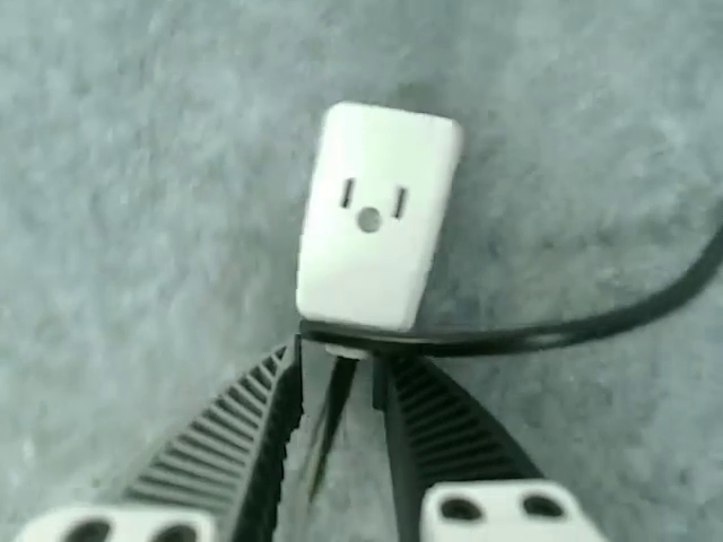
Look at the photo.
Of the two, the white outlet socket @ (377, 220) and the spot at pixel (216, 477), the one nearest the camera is the spot at pixel (216, 477).
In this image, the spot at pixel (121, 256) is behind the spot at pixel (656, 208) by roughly 0.9 inches.
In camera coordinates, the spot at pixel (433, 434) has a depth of 3.6 inches.
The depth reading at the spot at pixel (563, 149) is 5.0 inches.
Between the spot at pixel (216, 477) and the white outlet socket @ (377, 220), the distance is 2.1 inches.
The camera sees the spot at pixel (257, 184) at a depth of 5.5 inches.
